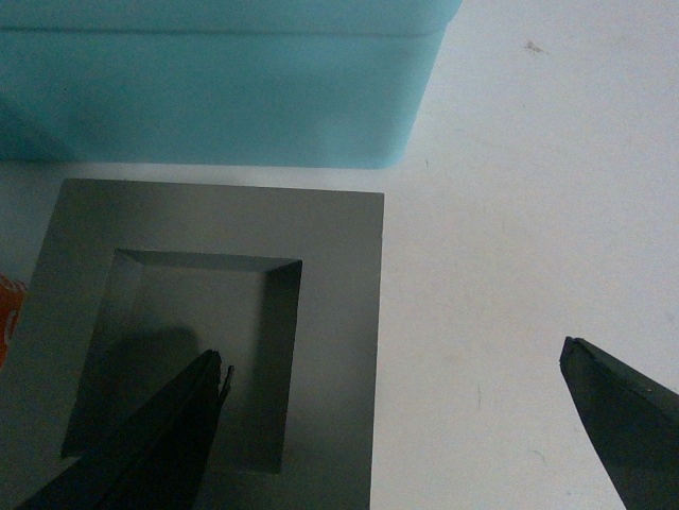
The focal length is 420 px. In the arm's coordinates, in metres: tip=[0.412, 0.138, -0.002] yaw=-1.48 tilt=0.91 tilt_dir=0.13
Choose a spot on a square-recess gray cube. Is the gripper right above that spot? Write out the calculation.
Square-recess gray cube: pixel (330, 320)
Going straight down, the gripper lands at: (372, 357)
Offset right in the image ≈ -0.011 m
Offset up in the image ≈ 0.009 m
Image right, in the arm's axes = (cos(yaw), sin(yaw)) = (cos(-1.48), sin(-1.48)) = (0.091, -0.996)
Image up, in the arm's axes = (-sin(yaw), cos(yaw)) = (0.996, 0.091)
Move = offset right × image right + offset up × image up = -0.011 × (0.091, -0.996) + 0.009 × (0.996, 0.091) = (0.008, 0.012) m
New position = tip + move = (0.412, 0.138) + (0.008, 0.012) = (0.420, 0.150) m
Length of the move = √(0.008² + 0.012²) = 0.014 m
Lined up (within 0.02 m)? 0.014 < 0.02, so yes
